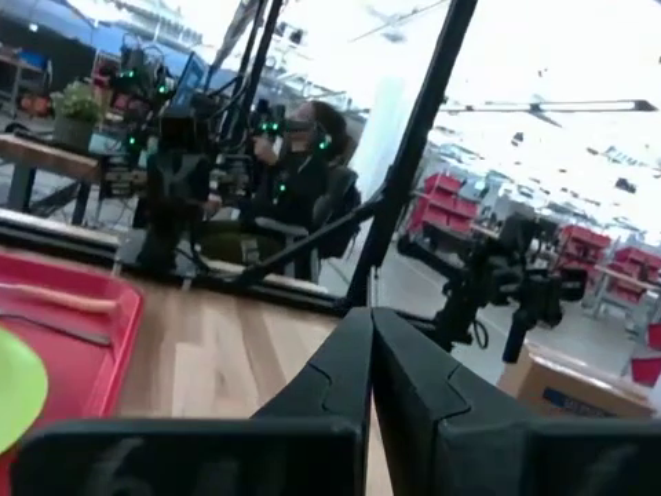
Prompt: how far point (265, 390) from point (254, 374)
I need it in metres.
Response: 0.037

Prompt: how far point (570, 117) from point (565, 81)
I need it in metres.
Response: 0.358

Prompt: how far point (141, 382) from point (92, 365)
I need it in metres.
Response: 0.051

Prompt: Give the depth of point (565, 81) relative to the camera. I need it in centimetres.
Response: 443.9

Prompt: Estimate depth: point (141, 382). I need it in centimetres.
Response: 45.1

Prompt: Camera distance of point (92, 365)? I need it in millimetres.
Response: 447

